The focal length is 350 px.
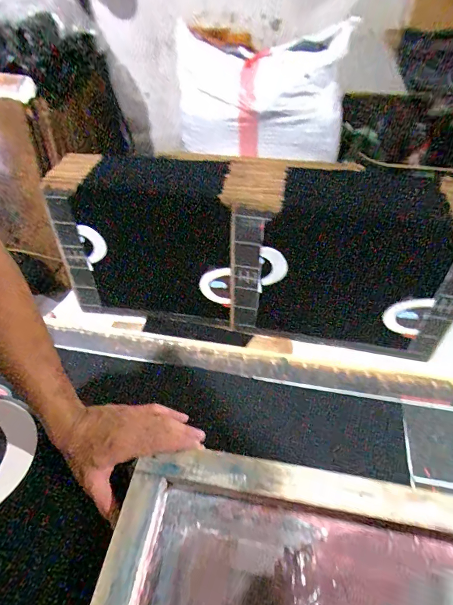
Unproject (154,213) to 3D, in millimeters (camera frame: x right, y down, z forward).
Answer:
(-292, -362, 1439)

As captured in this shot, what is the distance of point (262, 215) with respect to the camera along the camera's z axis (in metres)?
1.17

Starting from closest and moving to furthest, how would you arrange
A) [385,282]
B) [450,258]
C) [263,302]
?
[450,258] < [385,282] < [263,302]

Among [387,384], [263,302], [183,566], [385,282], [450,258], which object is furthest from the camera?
[263,302]

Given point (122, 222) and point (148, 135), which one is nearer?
point (122, 222)

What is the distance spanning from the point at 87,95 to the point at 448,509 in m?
1.76

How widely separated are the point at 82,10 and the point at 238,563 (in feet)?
6.34

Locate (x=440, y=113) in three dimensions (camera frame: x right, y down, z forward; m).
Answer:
(0.814, -0.720, 1.346)

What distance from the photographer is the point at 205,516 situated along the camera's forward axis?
1.316ft

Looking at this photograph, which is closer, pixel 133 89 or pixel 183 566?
pixel 183 566

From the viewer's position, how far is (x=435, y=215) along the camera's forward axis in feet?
3.70

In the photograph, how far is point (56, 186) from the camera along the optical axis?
1.26m

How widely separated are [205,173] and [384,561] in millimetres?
1213

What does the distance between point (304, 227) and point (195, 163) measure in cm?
47.9

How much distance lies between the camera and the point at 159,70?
5.804 ft

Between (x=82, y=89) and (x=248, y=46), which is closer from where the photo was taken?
(x=248, y=46)

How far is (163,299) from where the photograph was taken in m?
1.55

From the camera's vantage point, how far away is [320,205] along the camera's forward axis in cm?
115.8

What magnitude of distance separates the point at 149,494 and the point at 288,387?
230mm

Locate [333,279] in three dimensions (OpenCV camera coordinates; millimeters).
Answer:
(390, -85, 1294)

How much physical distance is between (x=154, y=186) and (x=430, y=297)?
1088 millimetres

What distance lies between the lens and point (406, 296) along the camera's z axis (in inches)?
48.64

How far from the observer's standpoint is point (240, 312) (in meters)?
1.46
